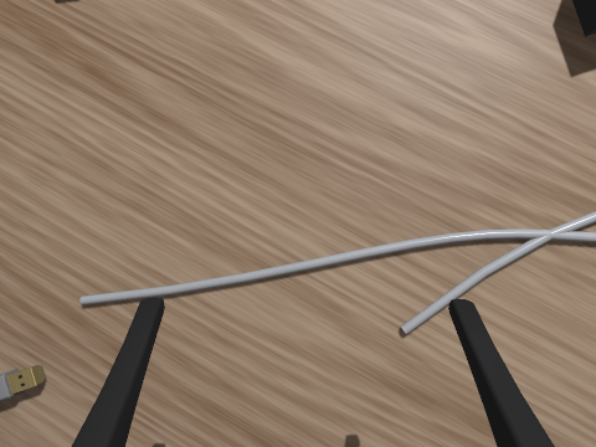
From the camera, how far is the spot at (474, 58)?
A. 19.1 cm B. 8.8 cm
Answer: A. 19.1 cm
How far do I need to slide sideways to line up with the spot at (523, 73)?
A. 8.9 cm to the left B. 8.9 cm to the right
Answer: B. 8.9 cm to the right
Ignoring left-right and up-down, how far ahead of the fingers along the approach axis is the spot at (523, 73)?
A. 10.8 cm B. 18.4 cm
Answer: A. 10.8 cm
